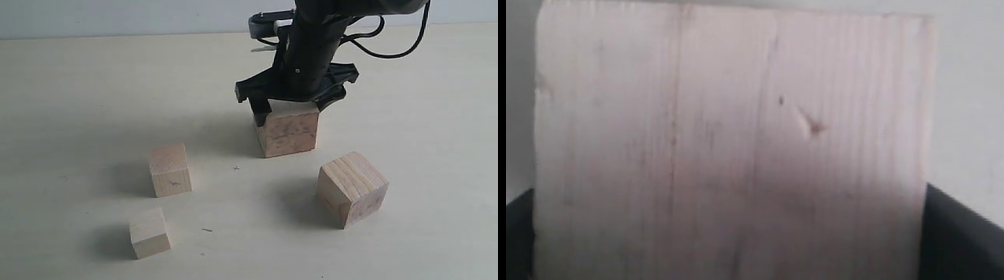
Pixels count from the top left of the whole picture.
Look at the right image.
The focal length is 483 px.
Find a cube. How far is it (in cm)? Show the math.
Position in the image: (732, 170)
Opposite edges: (537, 166), (924, 171)
Size in pixels = √((924 − 537)² + (171 − 166)²) = 387 px
Physical size ≈ 7.6 cm
Depth = focal length × physical size / size in pixels = 483 × 7.6 / 387 = 9.5 cm
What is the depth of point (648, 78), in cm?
9.4
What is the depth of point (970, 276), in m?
0.091
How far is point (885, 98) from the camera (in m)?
0.093
